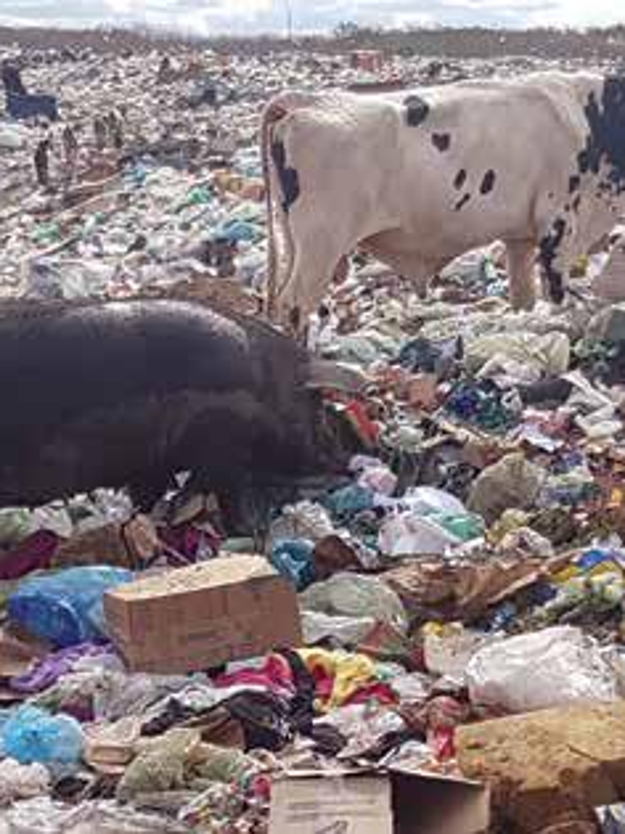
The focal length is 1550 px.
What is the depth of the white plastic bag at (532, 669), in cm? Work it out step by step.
Edge pixels: (463, 680), (609, 661)
Real size ~ 36.9 cm
Size in the image = sqrt((609 - 463)**2 + (680 - 661)**2) = 147 px
Depth = focal length * real size / size in the image = 1550 * 36.9 / 147 = 389.1 cm
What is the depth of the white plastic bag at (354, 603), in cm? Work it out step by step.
Edge pixels: (300, 594), (408, 616)
Real size ~ 34.4 cm
Size in the image = sqrt((408 - 300)**2 + (616 - 594)**2) = 110 px
Depth = focal length * real size / size in the image = 1550 * 34.4 / 110 = 484.7 cm
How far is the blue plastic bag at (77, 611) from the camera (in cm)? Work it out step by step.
Edge pixels: (9, 593), (132, 578)
Real size ~ 37.1 cm
Size in the image = sqrt((132 - 9)**2 + (593 - 578)**2) = 124 px
Depth = focal length * real size / size in the image = 1550 * 37.1 / 124 = 463.8 cm
